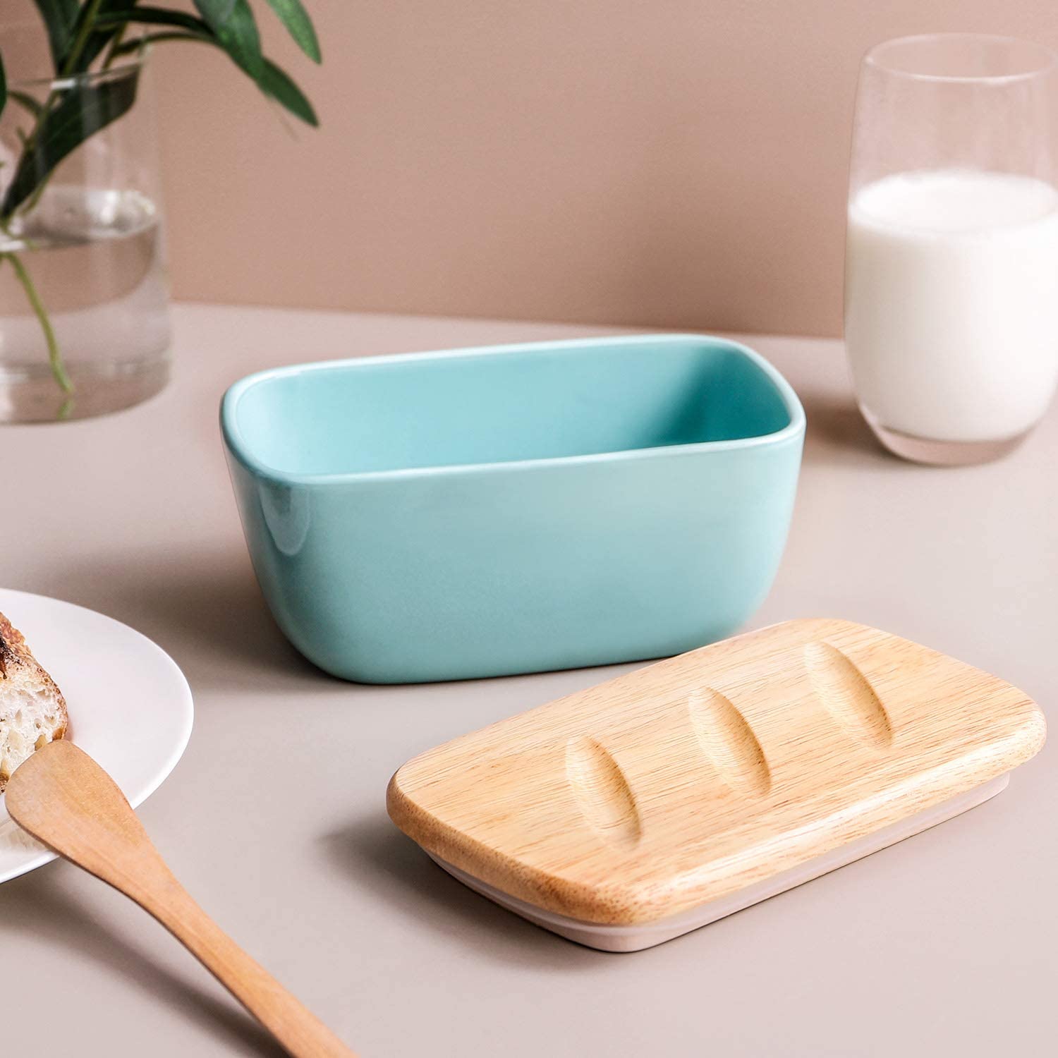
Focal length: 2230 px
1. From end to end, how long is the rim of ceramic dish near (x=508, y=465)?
16 cm
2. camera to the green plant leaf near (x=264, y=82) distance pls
76 cm
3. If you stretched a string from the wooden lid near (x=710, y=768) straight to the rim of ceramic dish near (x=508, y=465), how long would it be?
10 cm
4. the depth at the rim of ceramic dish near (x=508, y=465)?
59 cm
